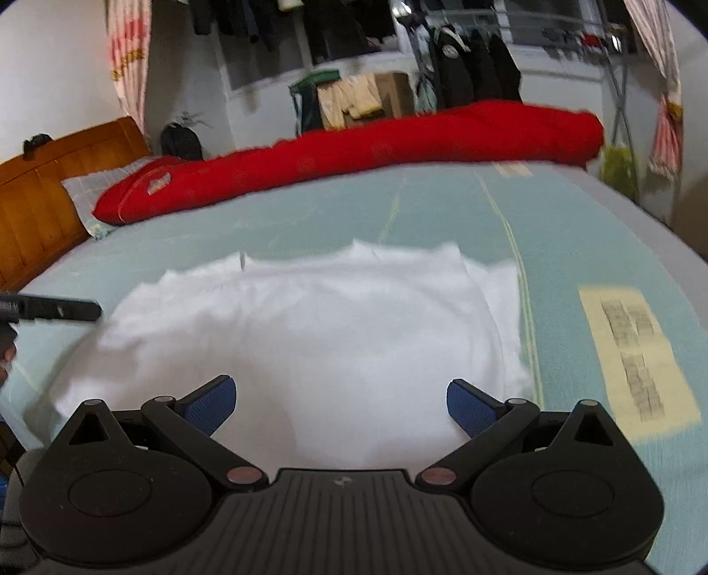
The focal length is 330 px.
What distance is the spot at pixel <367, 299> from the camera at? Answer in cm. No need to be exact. That's 26 centimeters.
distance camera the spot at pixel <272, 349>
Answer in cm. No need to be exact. The depth is 22 centimeters.
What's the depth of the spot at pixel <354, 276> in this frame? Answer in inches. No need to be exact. Roughly 11 inches.
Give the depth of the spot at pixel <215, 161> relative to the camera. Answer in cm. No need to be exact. I'd estimate 105 centimeters.
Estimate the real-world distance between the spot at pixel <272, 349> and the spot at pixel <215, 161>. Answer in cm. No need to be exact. About 107 centimeters.
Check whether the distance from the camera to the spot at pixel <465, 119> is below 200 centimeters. Yes
